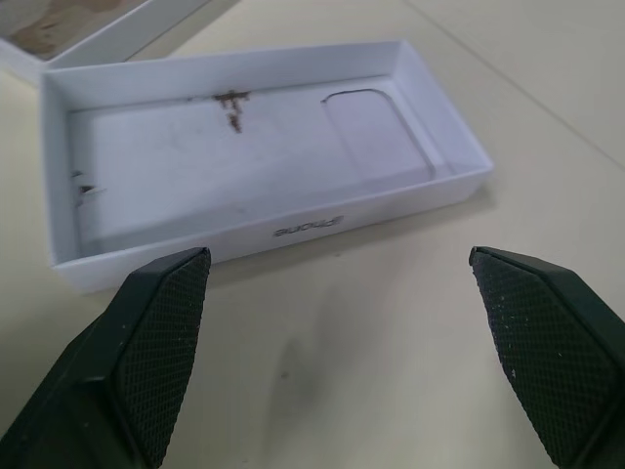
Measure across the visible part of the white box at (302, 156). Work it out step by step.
Actual size ≈ 20.9 cm
Edge pixels: (46, 182), (474, 139)
Size in the image = √((474 − 46)² + (182 − 139)²) = 430 px
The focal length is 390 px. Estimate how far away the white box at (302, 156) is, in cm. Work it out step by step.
Depth = focal length × actual size / size in the image = 390 × 20.9 / 430 = 19.0 cm
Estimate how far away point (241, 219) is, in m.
0.178
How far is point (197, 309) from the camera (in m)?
0.092
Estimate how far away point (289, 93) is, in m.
0.229
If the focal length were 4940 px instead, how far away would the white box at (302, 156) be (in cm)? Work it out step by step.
Depth = focal length × actual size / size in the image = 4940 × 20.9 / 430 = 240.1 cm
